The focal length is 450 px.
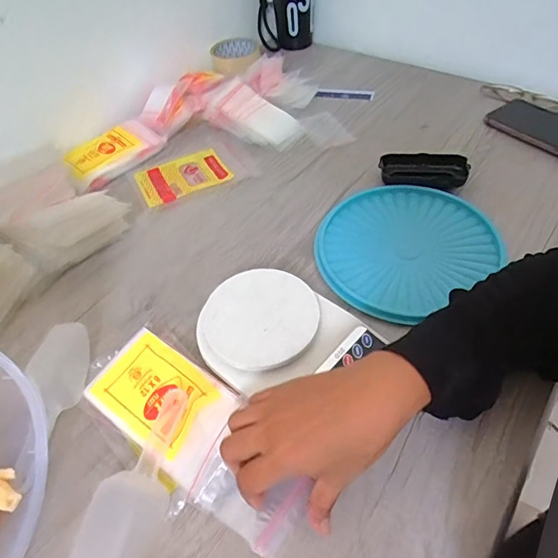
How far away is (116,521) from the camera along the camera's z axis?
0.35 metres

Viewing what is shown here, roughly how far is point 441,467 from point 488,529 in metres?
0.05

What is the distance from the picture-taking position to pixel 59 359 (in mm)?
438

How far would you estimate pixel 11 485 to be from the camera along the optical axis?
0.37 metres

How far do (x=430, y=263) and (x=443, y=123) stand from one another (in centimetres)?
27.9

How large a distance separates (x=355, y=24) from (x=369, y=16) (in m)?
0.05

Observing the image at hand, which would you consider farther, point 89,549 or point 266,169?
point 266,169

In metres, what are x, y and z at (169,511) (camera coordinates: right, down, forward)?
(-0.088, 0.187, 0.361)

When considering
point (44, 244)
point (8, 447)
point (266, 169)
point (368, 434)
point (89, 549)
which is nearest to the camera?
point (368, 434)

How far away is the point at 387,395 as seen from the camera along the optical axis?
0.31 meters

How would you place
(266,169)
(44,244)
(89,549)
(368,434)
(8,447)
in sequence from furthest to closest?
(266,169), (44,244), (8,447), (89,549), (368,434)

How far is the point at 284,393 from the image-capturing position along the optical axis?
0.33m

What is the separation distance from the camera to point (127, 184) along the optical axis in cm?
62.7

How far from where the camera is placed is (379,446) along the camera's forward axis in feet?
1.00

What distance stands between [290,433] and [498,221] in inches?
17.56

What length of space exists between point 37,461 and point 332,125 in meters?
0.57

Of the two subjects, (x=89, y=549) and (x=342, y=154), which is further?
(x=342, y=154)

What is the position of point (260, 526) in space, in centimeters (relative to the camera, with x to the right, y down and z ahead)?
(-1.4, 19.2, 34.9)

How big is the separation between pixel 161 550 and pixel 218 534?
45mm

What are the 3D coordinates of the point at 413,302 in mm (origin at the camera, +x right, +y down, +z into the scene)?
(138, 25, 462)

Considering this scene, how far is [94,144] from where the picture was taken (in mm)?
666

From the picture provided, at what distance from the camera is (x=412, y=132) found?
673 millimetres

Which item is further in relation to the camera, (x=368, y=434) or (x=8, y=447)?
(x=8, y=447)
